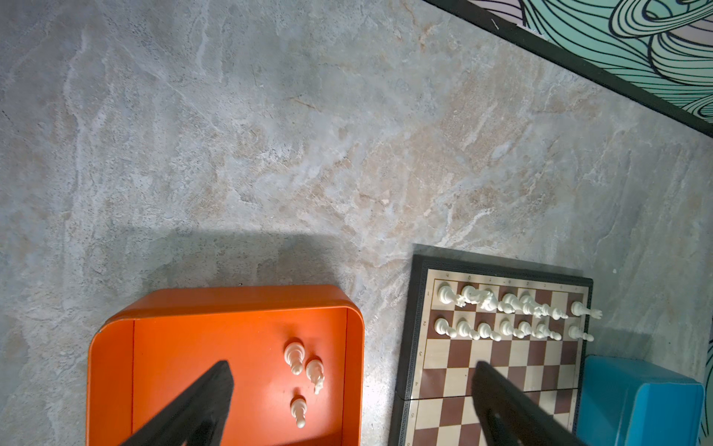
**Suppose the gripper extends 17 inches forward. Do the fingertips end up beyond the point level with the white pawn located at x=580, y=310? Return a boolean.**
True

**Does the gripper have to shift right to be in line with the board located at x=434, y=419, which stays put? Return a boolean.**
True

**Getting the board located at x=434, y=419 to the white pawn means moving it which way on screen, right or left?**
right

**Against the orange tray located at x=154, y=347, is the board located at x=434, y=419 positioned right or left in this shot?**
right

